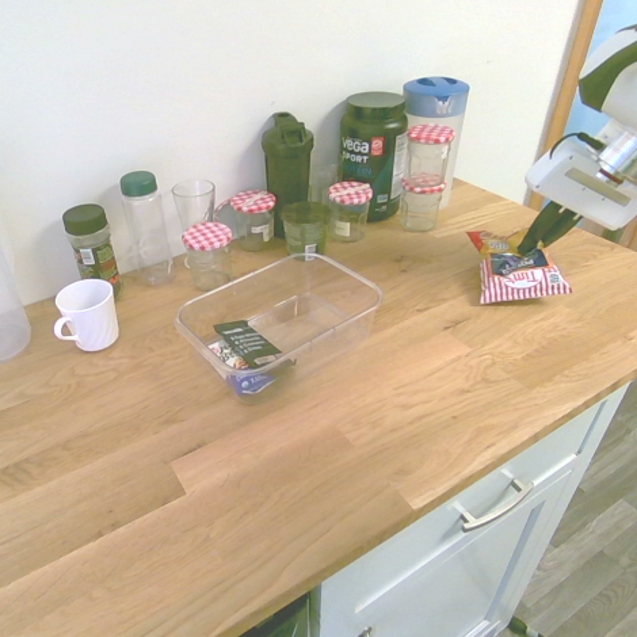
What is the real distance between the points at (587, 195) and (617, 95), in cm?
18.3
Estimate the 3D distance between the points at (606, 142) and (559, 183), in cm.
7.6
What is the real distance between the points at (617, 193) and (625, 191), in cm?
1.2
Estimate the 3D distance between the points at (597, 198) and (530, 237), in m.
0.103
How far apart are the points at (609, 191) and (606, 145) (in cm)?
7.9
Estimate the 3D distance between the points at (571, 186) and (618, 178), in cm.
6.0
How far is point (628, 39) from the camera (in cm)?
60.8
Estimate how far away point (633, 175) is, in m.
0.747
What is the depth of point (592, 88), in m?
0.654
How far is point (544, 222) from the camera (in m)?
0.833
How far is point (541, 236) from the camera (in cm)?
84.6
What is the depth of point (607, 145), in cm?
74.7
